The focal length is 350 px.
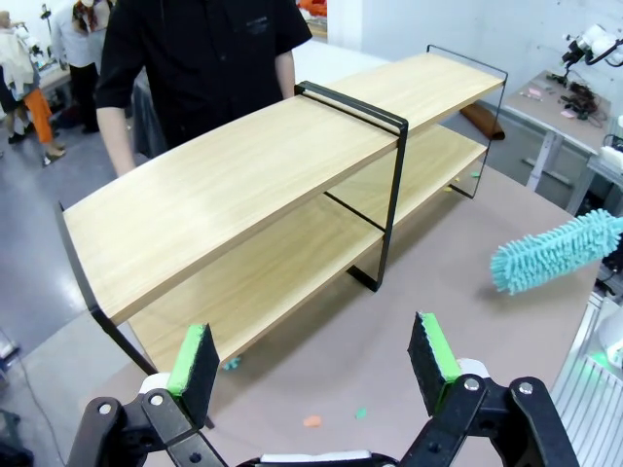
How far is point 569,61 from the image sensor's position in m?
1.302

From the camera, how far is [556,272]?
1.834 ft

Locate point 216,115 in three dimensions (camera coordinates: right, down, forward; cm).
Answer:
(-23.3, -30.4, 81.5)

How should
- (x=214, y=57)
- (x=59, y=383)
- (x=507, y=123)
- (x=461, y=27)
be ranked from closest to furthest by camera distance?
1. (x=214, y=57)
2. (x=59, y=383)
3. (x=461, y=27)
4. (x=507, y=123)

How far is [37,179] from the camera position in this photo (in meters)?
2.462

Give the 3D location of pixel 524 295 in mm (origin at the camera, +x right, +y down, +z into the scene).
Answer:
(454, 121, 655)

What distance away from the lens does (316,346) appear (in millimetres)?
603

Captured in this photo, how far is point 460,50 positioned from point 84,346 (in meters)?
3.520

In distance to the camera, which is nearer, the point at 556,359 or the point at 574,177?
the point at 556,359

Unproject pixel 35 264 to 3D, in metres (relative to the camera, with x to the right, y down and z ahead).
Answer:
(-1.792, 0.166, 1.802)

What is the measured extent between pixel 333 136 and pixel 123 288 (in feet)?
1.000

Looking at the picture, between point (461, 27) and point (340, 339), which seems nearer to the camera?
point (340, 339)

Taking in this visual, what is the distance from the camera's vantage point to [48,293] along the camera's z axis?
1650mm

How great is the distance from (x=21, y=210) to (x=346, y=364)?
9.588 ft

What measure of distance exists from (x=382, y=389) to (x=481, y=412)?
1.659 feet

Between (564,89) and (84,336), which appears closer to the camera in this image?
(84,336)

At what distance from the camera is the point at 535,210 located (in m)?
0.832

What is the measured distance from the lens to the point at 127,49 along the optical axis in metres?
0.633

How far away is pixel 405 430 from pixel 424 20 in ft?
8.616

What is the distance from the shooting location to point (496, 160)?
92.47 inches

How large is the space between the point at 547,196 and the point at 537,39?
161.5 centimetres

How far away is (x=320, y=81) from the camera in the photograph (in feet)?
4.718

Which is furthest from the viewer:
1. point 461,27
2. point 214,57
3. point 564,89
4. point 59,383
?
point 461,27
